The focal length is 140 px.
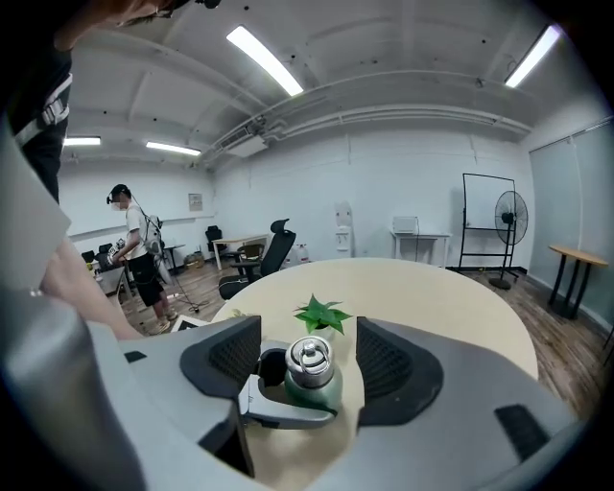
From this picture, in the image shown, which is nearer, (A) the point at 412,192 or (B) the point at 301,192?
(A) the point at 412,192

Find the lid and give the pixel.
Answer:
[309,359]

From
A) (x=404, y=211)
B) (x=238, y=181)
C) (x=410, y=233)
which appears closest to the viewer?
(x=410, y=233)

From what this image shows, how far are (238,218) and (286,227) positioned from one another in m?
1.62

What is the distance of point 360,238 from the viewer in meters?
2.58

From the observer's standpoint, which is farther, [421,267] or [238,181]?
[238,181]

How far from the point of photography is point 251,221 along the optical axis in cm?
358.0

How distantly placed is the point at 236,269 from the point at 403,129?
4402 millimetres

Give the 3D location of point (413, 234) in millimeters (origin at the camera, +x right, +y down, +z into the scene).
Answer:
(1417, -173, 1720)

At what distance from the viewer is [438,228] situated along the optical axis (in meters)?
1.96

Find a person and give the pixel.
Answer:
(135,254)

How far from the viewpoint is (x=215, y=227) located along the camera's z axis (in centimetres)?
407.6

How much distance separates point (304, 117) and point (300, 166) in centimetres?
101.4

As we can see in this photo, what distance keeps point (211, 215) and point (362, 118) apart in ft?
15.30

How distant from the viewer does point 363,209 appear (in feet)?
8.05

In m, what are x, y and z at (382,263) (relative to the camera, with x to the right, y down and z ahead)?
(0.430, 0.094, 0.791)

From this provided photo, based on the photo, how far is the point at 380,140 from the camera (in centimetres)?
208.0

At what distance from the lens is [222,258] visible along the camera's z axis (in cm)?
408.1

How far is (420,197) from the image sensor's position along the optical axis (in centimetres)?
200.9
